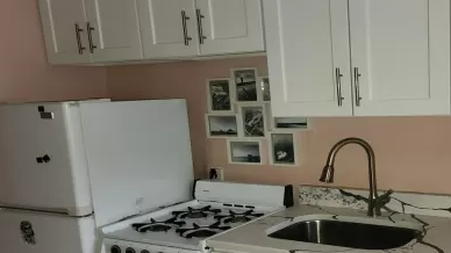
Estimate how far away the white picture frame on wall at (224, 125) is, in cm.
312.3
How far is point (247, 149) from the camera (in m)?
3.08
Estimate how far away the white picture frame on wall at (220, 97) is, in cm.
308.4
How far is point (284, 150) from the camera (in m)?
2.94
